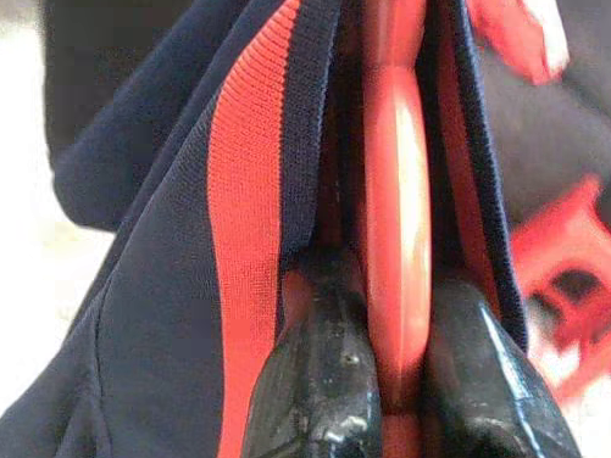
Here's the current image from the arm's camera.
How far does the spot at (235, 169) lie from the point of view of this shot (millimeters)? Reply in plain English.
Around 89 mm.
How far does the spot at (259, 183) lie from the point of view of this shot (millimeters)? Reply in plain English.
Around 87 mm.
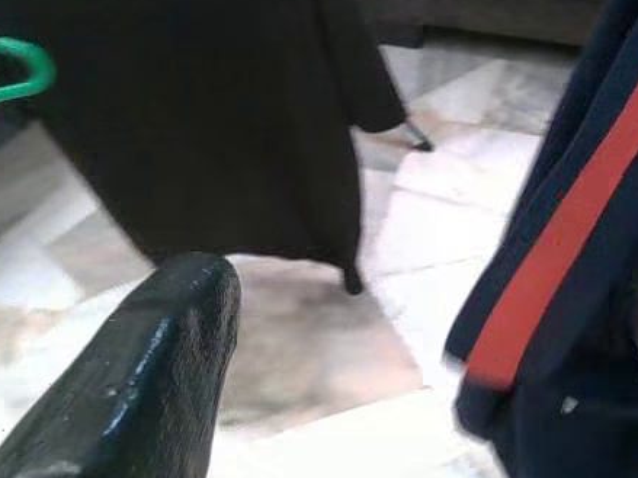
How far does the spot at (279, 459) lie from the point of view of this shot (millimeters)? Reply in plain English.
Around 847 mm.
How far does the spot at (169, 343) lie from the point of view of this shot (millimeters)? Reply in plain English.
Around 72 mm.
